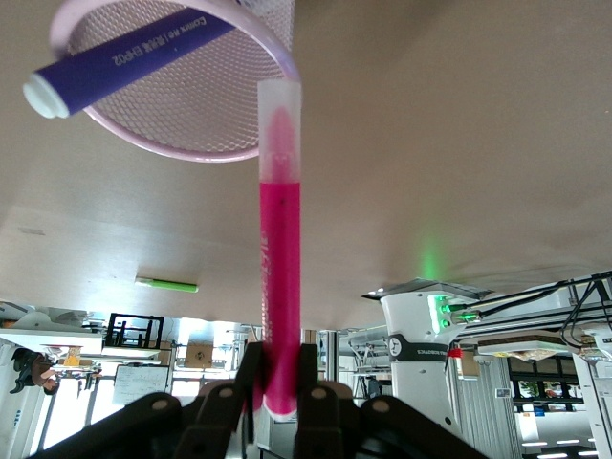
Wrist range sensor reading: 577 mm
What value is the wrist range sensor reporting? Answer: The wrist range sensor is reporting 577 mm.
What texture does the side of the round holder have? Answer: A fine mesh
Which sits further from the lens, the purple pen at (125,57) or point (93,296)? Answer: Point (93,296).
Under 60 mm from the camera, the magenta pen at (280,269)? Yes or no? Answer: No.
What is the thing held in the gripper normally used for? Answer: Writing or colouring
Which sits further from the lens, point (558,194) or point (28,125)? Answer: Point (558,194).
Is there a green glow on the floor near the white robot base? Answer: Yes, there is
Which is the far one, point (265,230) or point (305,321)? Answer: Point (305,321).
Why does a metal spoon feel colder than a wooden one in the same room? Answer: Metal conducts heat away from your hand faster than wood does.
